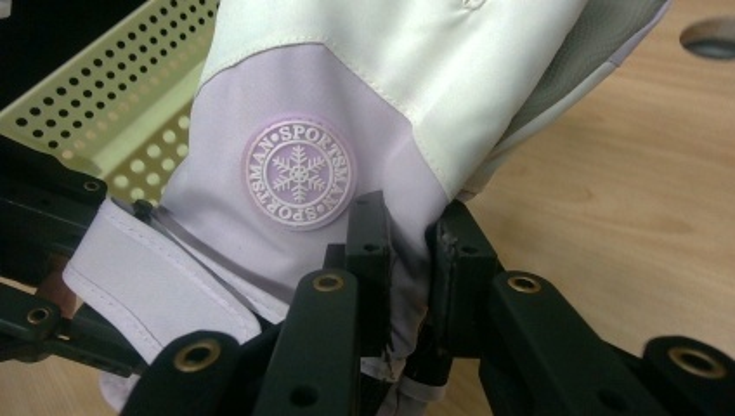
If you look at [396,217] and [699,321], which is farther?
[699,321]

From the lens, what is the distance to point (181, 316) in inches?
3.63

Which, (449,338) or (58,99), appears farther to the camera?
(58,99)

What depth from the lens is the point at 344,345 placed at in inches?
2.20

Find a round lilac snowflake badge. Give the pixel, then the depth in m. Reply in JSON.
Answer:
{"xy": [297, 174], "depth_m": 0.097}

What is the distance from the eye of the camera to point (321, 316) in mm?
63

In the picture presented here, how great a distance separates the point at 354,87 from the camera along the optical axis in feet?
0.31

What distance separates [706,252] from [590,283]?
2.36 inches

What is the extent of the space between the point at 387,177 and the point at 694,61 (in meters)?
0.30

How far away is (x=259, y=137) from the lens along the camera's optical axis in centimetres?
9.6

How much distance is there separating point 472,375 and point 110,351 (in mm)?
162

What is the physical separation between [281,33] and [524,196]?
0.655 ft

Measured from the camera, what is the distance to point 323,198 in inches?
3.91

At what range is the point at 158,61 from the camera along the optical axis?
0.43 metres

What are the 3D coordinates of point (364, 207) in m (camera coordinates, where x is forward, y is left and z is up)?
(0.095, 0.000, 0.000)

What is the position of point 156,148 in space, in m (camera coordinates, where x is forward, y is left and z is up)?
(0.264, 0.148, 0.042)

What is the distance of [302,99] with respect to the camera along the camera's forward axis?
0.09 m

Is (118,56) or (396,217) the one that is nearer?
(396,217)
